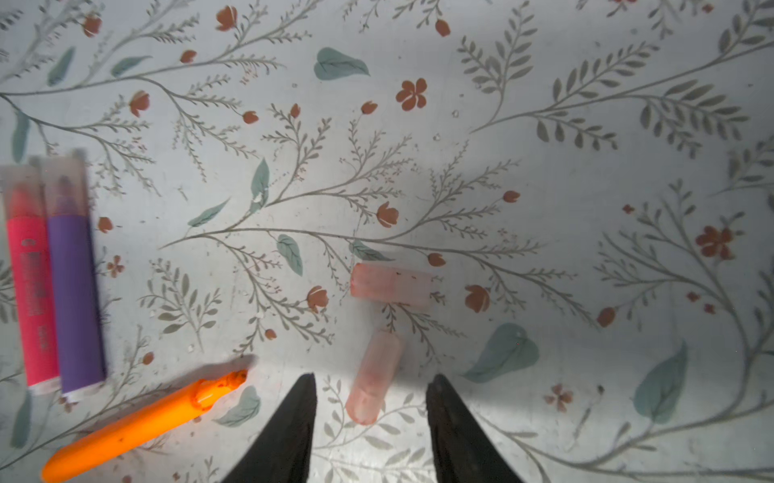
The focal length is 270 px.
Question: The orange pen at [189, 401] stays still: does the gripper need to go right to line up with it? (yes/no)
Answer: no

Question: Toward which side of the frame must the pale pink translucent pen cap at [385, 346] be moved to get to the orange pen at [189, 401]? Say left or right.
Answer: left

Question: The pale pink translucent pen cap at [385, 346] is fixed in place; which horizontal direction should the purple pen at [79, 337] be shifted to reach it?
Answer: right

